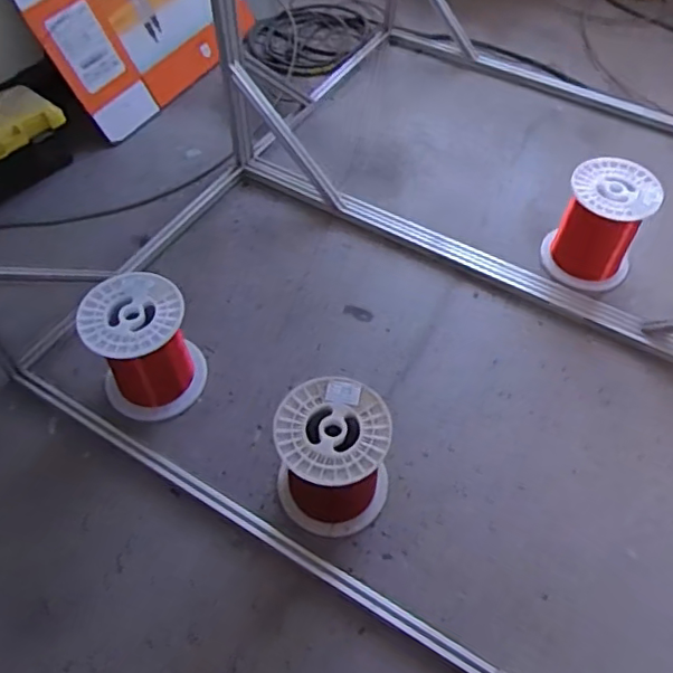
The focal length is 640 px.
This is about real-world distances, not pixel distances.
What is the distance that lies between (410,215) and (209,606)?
1.113 m

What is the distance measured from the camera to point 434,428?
132.7 centimetres

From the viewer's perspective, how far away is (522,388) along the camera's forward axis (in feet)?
4.591

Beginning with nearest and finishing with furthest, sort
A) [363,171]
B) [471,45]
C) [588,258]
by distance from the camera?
1. [588,258]
2. [363,171]
3. [471,45]

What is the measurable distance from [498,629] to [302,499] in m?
0.414

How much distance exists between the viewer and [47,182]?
1.778 m

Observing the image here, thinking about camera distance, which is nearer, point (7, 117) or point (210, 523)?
point (210, 523)

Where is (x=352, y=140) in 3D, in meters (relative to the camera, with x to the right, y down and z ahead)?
(0.048, -0.583, 1.896)

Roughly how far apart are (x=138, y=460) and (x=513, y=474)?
2.516 feet

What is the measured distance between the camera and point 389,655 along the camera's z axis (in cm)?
106.9

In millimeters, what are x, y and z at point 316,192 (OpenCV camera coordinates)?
(-52, -379, 1683)

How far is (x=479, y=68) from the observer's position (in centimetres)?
198.9

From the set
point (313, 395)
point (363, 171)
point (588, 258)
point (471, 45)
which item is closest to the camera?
point (313, 395)

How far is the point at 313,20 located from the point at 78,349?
146.3 cm

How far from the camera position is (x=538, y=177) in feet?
5.750

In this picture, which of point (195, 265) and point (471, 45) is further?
point (471, 45)

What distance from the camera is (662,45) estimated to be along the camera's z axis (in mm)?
2167

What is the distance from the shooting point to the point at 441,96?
1.964m

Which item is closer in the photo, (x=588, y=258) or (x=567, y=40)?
(x=588, y=258)

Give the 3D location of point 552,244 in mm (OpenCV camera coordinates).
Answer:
(530, -226, 1564)

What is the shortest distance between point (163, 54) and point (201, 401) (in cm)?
120.2

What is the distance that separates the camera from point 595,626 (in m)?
1.119

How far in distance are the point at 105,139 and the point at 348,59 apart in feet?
2.679
